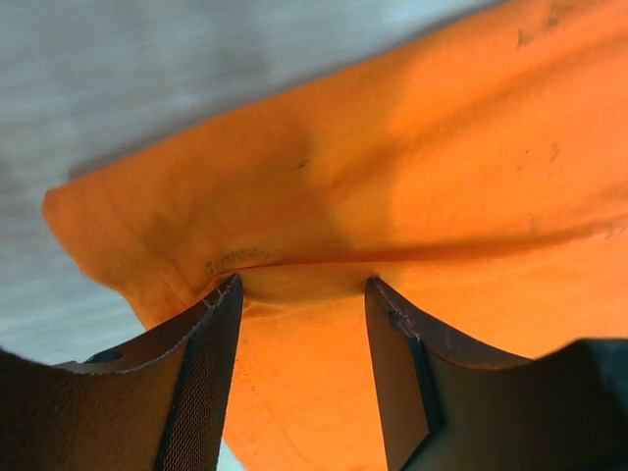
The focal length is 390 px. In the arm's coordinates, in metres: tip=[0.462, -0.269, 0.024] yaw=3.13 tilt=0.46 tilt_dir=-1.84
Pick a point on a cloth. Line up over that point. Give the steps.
Cloth: pixel (452, 167)
Spot straight below the gripper: (305, 280)
Gap right in the picture ~ 0.053 m
Gap up in the picture ~ 0.044 m
Picture right, in the arm's axes = (cos(yaw), sin(yaw)) = (cos(3.13), sin(3.13)) = (-1.000, 0.012)
Picture up, in the arm's axes = (-sin(yaw), cos(yaw)) = (-0.012, -1.000)
Move = gap right * picture right + gap up * picture up = 0.053 * (-1.000, 0.012) + 0.044 * (-0.012, -1.000) = (-0.054, -0.043) m
Goal = tip + move = (0.462, -0.269) + (-0.054, -0.043) = (0.408, -0.312) m
Length of the move = sqrt((-0.054)**2 + (-0.043)**2) = 0.069 m
Lined up before moving (within 0.02 m)? 0.069 >= 0.02, so no
